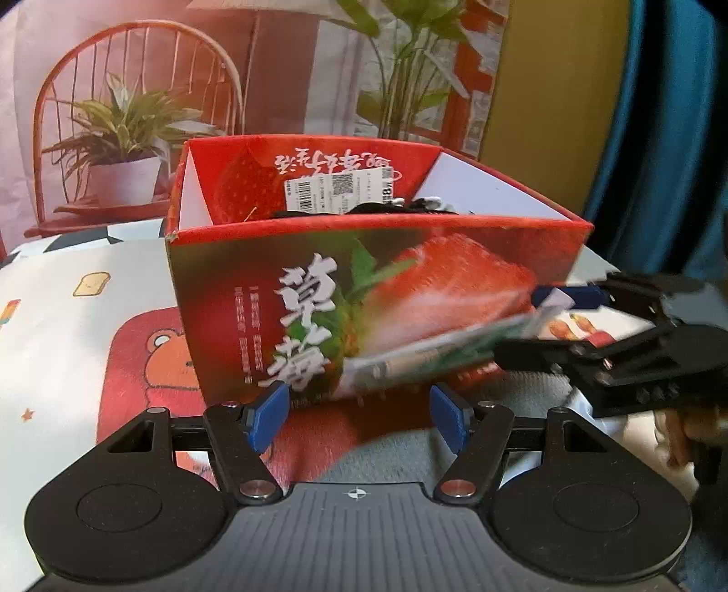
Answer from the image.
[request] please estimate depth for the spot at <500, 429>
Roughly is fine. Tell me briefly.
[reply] Maybe 8 centimeters.
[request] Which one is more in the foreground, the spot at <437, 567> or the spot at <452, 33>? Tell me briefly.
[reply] Closer: the spot at <437, 567>
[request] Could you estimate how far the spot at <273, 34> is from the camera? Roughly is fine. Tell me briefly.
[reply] 41 centimeters.
